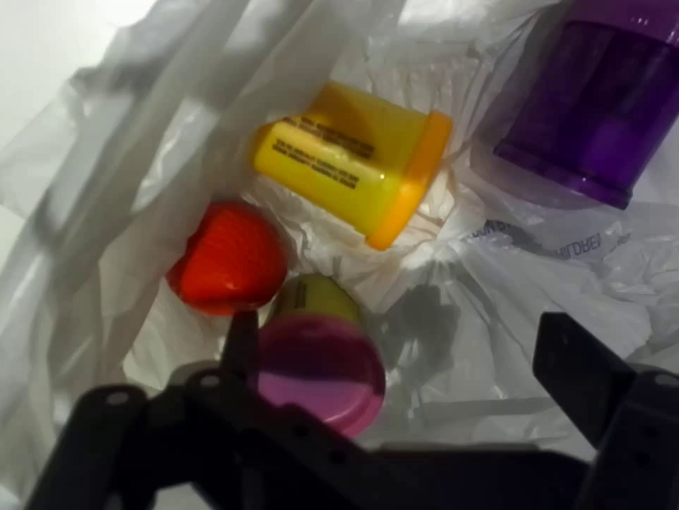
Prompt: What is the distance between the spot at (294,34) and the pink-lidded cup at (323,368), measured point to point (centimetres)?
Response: About 10.5 centimeters

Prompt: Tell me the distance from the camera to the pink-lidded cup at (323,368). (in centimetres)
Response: About 17.5 centimeters

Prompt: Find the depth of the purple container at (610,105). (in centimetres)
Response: About 16.3 centimeters

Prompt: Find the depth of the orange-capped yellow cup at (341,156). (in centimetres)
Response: About 16.0 centimeters

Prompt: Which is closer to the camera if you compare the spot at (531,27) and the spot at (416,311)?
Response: The spot at (531,27)

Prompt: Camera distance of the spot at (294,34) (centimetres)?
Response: About 12.3 centimeters

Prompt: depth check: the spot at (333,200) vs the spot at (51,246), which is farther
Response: The spot at (333,200)

